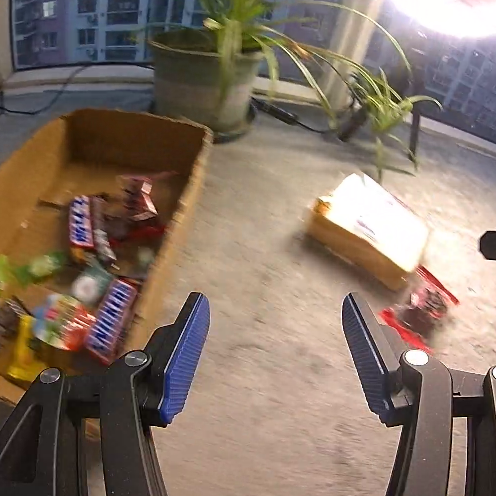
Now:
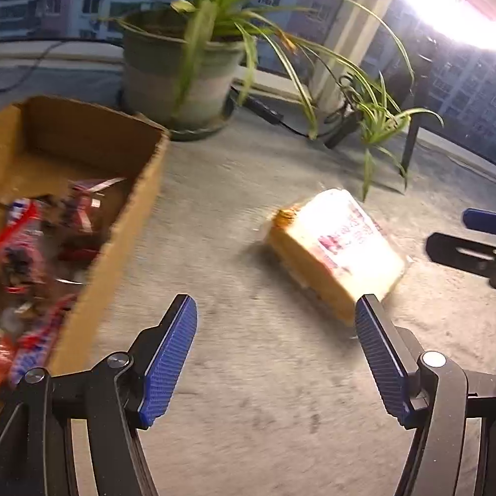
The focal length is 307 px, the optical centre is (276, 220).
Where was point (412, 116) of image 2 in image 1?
[413, 105]
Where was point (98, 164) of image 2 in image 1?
[146, 166]
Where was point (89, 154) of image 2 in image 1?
[135, 158]
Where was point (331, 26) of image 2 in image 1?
[331, 32]
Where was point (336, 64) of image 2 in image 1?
[342, 65]
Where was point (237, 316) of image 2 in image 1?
[287, 279]
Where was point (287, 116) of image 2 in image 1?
[301, 116]
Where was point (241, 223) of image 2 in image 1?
[279, 206]
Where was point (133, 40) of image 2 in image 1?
[164, 57]
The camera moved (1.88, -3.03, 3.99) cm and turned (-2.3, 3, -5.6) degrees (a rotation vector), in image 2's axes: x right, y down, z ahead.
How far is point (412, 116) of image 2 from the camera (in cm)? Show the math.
Match in image 1: (413, 105)
Lens distortion: too large to triangulate
Depth by eye: about 37.1 cm
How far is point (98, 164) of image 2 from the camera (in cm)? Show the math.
Match in image 1: (146, 166)
Lens distortion: too large to triangulate
Depth by eye: about 24.7 cm
